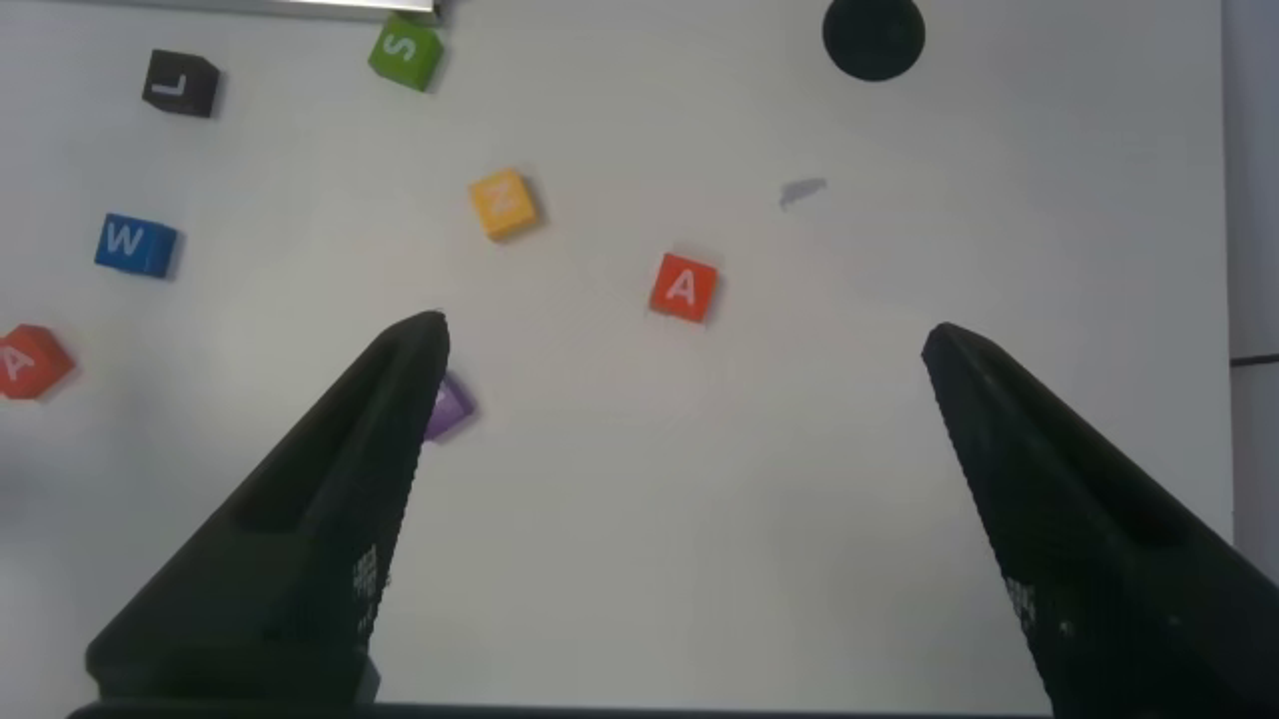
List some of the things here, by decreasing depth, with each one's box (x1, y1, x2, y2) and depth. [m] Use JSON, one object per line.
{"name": "green letter cube", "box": [370, 14, 444, 92], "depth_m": 0.353}
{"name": "black letter cube", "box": [142, 50, 220, 118], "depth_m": 0.353}
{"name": "blue letter cube", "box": [96, 214, 178, 278], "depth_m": 0.349}
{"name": "yellow letter cube", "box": [470, 168, 538, 240], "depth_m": 0.349}
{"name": "red letter cube", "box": [649, 254, 717, 322], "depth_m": 0.347}
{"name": "purple cube", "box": [426, 373, 474, 441], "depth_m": 0.343}

